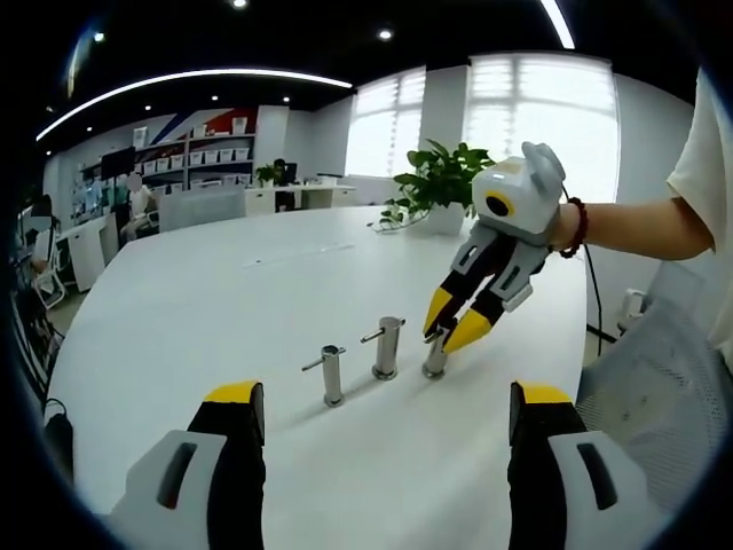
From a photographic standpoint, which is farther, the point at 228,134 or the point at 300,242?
the point at 228,134

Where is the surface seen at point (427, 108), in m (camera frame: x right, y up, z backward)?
(0.579, 2.233, -2.563)

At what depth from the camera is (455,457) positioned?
0.149m

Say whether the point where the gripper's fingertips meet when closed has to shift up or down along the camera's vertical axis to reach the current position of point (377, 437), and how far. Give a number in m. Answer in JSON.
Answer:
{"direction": "down", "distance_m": 0.070}

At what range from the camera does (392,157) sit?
3338mm

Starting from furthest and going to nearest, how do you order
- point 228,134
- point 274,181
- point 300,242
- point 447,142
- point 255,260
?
1. point 228,134
2. point 274,181
3. point 447,142
4. point 300,242
5. point 255,260

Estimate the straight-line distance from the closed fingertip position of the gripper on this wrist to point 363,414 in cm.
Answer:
9.6

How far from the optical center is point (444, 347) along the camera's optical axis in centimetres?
20.4

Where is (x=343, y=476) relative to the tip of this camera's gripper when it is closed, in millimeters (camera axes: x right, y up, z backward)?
(-33, -84, -15)

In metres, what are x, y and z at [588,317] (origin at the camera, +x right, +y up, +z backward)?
(1.969, -0.374, -1.695)

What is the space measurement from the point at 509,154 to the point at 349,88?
3.461 m

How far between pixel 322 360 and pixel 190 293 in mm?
329

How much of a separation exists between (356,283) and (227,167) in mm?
5322

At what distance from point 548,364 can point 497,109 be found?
2810 millimetres

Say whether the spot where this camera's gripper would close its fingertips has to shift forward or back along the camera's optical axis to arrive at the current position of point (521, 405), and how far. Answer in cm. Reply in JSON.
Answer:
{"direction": "back", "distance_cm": 3.5}

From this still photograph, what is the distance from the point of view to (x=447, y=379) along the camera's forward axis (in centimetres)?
23.4

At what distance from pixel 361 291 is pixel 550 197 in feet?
1.025

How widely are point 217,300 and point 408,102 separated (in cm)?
372.7

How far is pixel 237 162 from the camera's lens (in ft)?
13.259

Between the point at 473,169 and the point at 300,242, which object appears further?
the point at 473,169

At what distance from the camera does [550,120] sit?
1.589 metres

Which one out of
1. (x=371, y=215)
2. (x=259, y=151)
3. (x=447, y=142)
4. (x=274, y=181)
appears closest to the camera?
(x=371, y=215)

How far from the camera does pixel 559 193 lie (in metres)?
0.147

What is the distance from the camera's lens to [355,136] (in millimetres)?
3873

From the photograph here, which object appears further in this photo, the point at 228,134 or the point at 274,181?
the point at 228,134

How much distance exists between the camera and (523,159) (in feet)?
0.524

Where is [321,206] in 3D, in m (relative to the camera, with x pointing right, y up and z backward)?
(-0.954, 1.108, -3.522)
